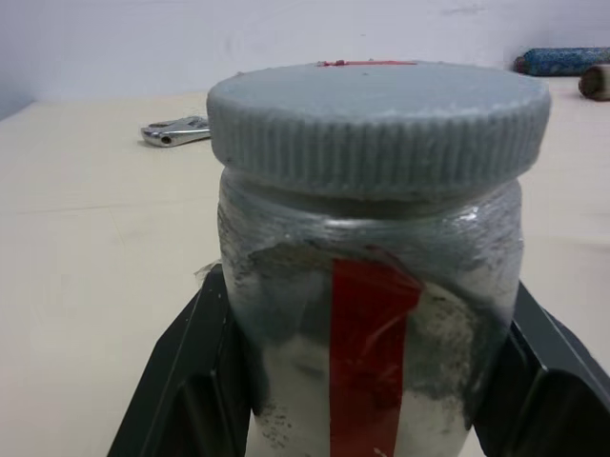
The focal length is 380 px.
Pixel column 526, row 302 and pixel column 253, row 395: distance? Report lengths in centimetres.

5.4 centimetres

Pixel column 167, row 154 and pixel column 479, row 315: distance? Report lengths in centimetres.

34.5 centimetres

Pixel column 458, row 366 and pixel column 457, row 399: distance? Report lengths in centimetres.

0.8 centimetres

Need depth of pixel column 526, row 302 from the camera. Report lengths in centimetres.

6.8 centimetres

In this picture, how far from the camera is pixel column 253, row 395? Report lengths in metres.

0.073 metres

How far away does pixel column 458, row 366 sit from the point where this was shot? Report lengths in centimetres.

5.9 centimetres

